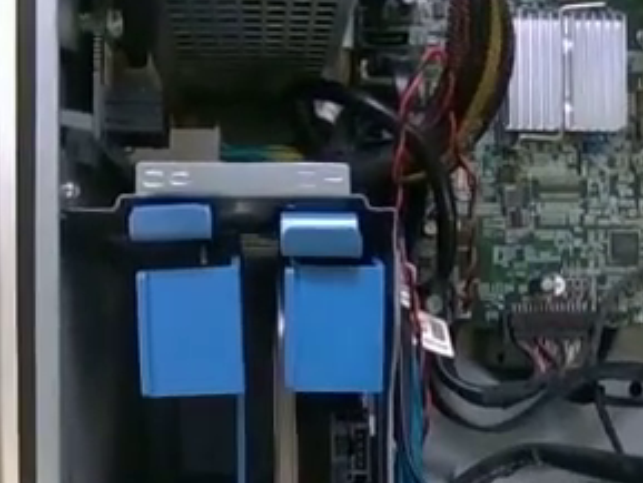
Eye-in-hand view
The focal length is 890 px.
the disk seen at (332,330) depth (from camera) (millimeters) = 181
depth at the surface at (90,408) (millimeters) = 201
which nearer the surface at (386,397) or the surface at (370,7) = surface at (386,397)
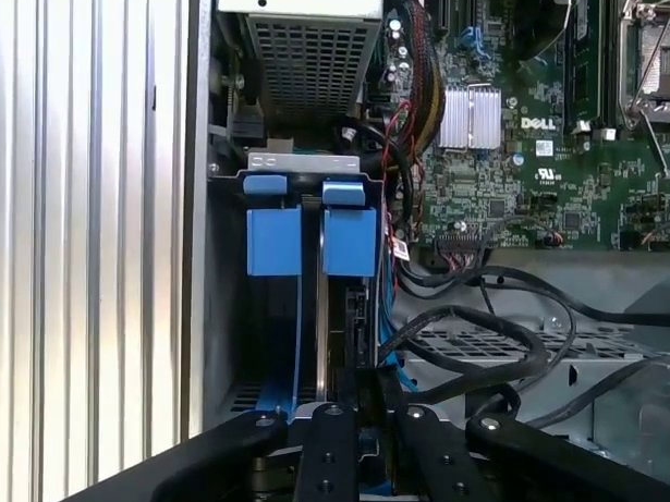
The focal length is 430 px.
the disk seen at (351,244) depth (from camera) (millimeters) = 171
depth at the surface at (4,438) (millimeters) = 296
which nearer the surface at (296,56) or the surface at (177,321) = surface at (296,56)
